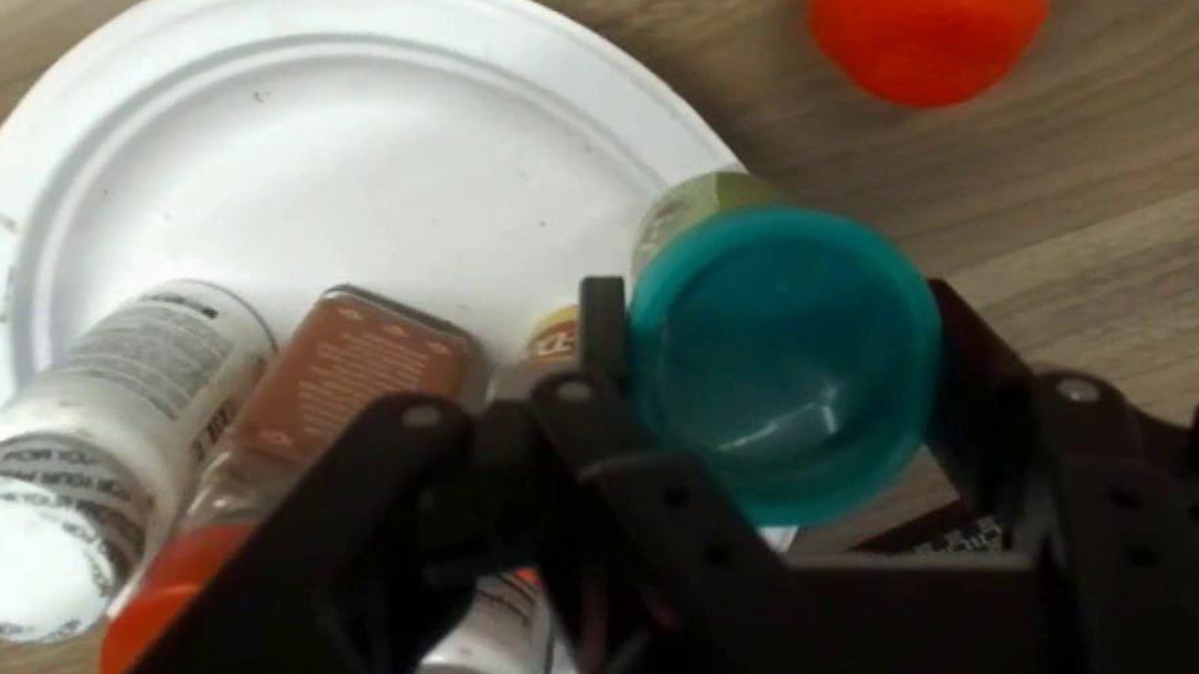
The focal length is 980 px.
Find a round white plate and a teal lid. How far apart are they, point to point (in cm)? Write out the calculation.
Round white plate: pixel (329, 121), depth ~ 24.2 cm
Teal lid: pixel (782, 360), depth ~ 15.4 cm
Gap in the image plane ~ 10.4 cm
Depth gap = 24.2 - 15.4 = 8.8 cm
Total distance = sqrt(gap in the image plane**2 + depth gap**2) = sqrt(10.4**2 + 8.8**2) = 13.6 cm
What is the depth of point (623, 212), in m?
0.244
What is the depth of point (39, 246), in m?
0.242
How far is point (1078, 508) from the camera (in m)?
0.095
